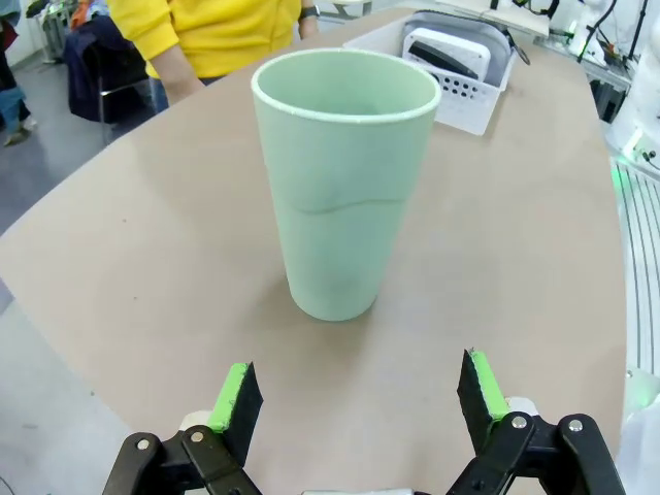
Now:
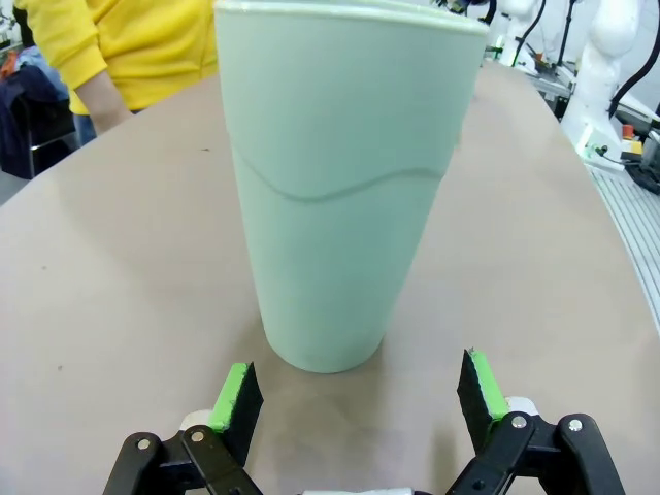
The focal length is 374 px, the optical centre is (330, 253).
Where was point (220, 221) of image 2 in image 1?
[270, 195]
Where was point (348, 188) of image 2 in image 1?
[331, 210]
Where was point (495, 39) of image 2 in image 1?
[568, 24]
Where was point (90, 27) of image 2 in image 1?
[163, 6]
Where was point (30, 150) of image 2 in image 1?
[100, 95]
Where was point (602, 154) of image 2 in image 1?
[648, 159]
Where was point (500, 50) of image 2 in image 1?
[572, 35]
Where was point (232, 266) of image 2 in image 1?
[275, 234]
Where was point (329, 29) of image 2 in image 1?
[313, 129]
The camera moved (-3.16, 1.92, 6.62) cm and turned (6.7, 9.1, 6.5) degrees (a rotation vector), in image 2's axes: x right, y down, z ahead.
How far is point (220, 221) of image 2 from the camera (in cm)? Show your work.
In image 1: (270, 195)
Lens distortion: small
Corrected for the turn = (270, 195) rotated by (-6.7, -9.1, -6.5) degrees = (204, 249)
Parallax in y = 249 - 221 = 28 px
Pixels from centre = 249 - 253 = -4 px
Depth = (focal length · move down - pixels from centre · move ahead) / parallax = (374 · 1.92 - (-4) · 6.62) / 28 = (718.08 - (-26.48)) / 28 = 744.56 / 28 = 26.6 cm
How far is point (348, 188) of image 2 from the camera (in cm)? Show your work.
In image 1: (331, 210)
Lens distortion: small
Corrected for the turn = (331, 210) rotated by (-6.7, -9.1, -6.5) degrees = (269, 257)
Parallax in x = 269 - 348 = -79 px
Pixels from centre = 269 - 330 = -61 px
Depth = (focal length · move right - pixels from centre · move ahead) / parallax = (374 · (-3.16) - (-61) · 6.62) / (-79) = (-1181.84 - (-403.82)) / (-79) = -778.02 / (-79) = 9.8 cm
